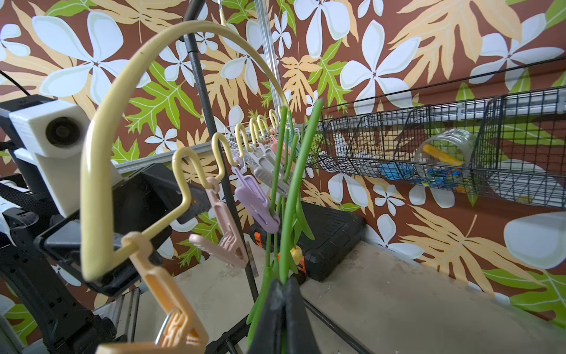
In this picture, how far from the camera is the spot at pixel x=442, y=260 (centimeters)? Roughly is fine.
53 cm
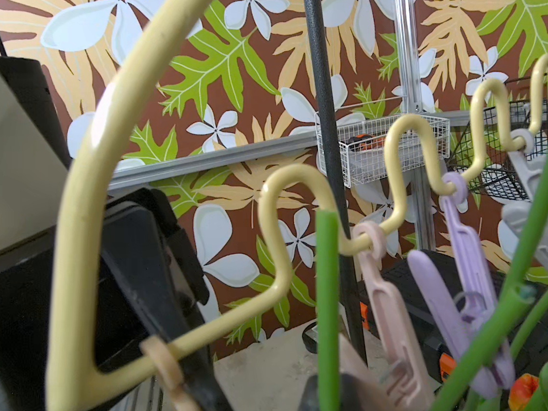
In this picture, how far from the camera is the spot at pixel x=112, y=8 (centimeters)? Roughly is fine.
63 cm
